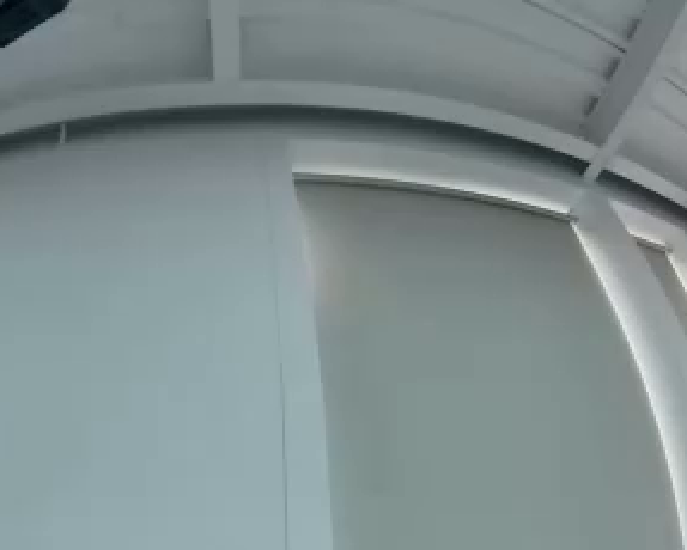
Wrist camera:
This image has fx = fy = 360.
(1) between point (x=68, y=77) and point (x=68, y=328) which is further from camera
A: point (x=68, y=77)
B: point (x=68, y=328)
Solution: A
(2) Point (x=271, y=247) or point (x=171, y=414), farther from camera?
A: point (x=171, y=414)
B: point (x=271, y=247)
Solution: B
(3) Not the pixel distance, the real one: how far is point (x=142, y=163) from point (x=171, y=414)?
A: 0.605 m
B: 1.010 m
C: 1.685 m
Solution: B
(4) Give me the depth of point (x=142, y=163).
A: 0.728 m
B: 0.424 m
C: 1.251 m
Solution: C
(5) distance camera point (x=53, y=355)
A: 2.921 m
B: 0.331 m
C: 0.685 m
D: 1.414 m
Solution: C
(6) Give an estimate of the distance between point (x=53, y=355) and point (x=68, y=328).
A: 0.146 m
B: 0.084 m
Solution: B
